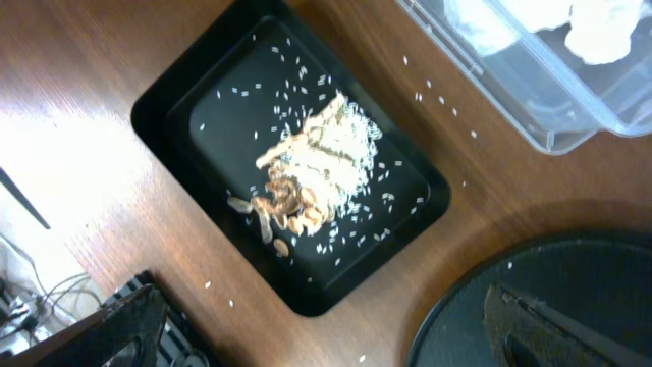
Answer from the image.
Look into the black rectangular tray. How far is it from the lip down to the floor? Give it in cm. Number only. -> 3
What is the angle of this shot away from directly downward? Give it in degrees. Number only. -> 6
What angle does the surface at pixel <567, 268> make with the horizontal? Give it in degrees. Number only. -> 2
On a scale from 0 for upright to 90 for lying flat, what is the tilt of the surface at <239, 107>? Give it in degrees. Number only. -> 90
